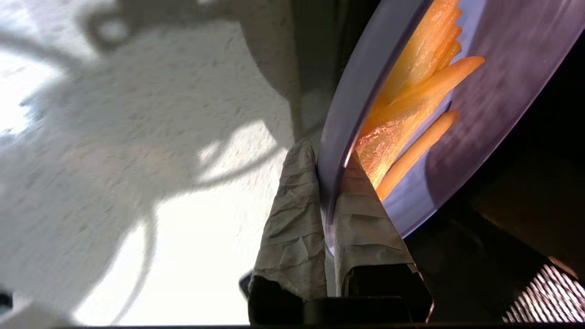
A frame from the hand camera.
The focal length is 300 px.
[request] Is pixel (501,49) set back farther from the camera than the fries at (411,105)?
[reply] Yep
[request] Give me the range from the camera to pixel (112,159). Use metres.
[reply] 0.153m
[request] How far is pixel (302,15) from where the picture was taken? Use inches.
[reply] 6.6in
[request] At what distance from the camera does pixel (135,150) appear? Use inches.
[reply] 6.2in
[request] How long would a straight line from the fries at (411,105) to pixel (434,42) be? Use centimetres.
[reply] 3.0cm
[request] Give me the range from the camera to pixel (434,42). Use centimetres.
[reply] 13.4cm
